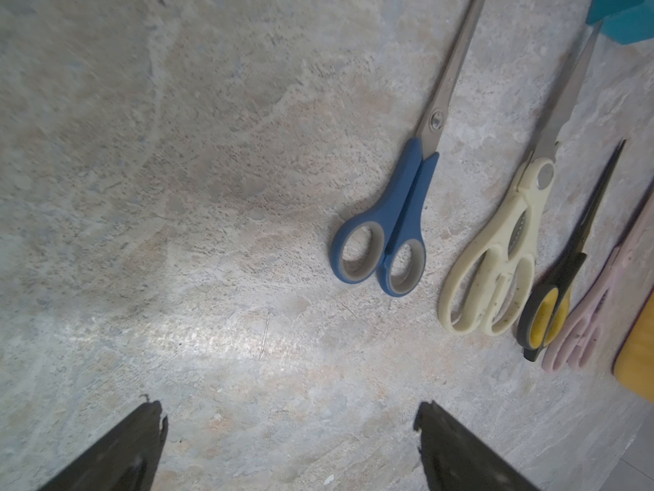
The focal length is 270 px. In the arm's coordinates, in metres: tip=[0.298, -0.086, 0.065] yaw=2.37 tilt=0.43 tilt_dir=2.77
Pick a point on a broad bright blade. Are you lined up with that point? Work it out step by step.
Broad bright blade: at (567, 99)
Going straight down, the gripper lands at: (251, 329)
Error right in the image ~ 0.207 m
Error up in the image ~ 0.113 m
Image right, in the arm's axes = (cos(yaw), sin(yaw)) = (cos(2.37), sin(2.37)) = (-0.717, 0.697)
Image up, in the arm's axes = (-sin(yaw), cos(yaw)) = (-0.697, -0.717)
Move = error right * image right + error up * image up = 0.207 * (-0.717, 0.697) + 0.113 * (-0.697, -0.717) = (-0.227, 0.063) m
New position = tip + move = (0.298, -0.086) + (-0.227, 0.063) = (0.071, -0.023) m
Distance to move = sqrt((-0.227)**2 + 0.063**2) = 0.236 m
Lined up (within 0.02 m)? 0.236 >= 0.02, so no
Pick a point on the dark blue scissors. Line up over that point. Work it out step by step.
Dark blue scissors: at (393, 219)
Going straight down, the gripper lands at: (251, 329)
Error right in the image ~ 0.078 m
Error up in the image ~ 0.051 m
Image right, in the arm's axes = (cos(yaw), sin(yaw)) = (cos(2.37), sin(2.37)) = (-0.717, 0.697)
Image up, in the arm's axes = (-sin(yaw), cos(yaw)) = (-0.697, -0.717)
Move = error right * image right + error up * image up = 0.078 * (-0.717, 0.697) + 0.051 * (-0.697, -0.717) = (-0.091, 0.018) m
New position = tip + move = (0.298, -0.086) + (-0.091, 0.018) = (0.207, -0.068) m
Distance to move = sqrt((-0.091)**2 + 0.018**2) = 0.093 m
Lined up before the move (within 0.02 m)? 0.093 >= 0.02, so no
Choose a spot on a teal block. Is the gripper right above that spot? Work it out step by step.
Teal block: at (619, 12)
Going straight down, the gripper lands at: (251, 329)
Error right in the image ~ 0.216 m
Error up in the image ~ 0.153 m
Image right, in the arm's axes = (cos(yaw), sin(yaw)) = (cos(2.37), sin(2.37)) = (-0.717, 0.697)
Image up, in the arm's axes = (-sin(yaw), cos(yaw)) = (-0.697, -0.717)
Move = error right * image right + error up * image up = 0.216 * (-0.717, 0.697) + 0.153 * (-0.697, -0.717) = (-0.262, 0.041) m
New position = tip + move = (0.298, -0.086) + (-0.262, 0.041) = (0.036, -0.045) m
Distance to move = sqrt((-0.262)**2 + 0.041**2) = 0.265 m
Lined up (within 0.02 m)? 0.265 >= 0.02, so no
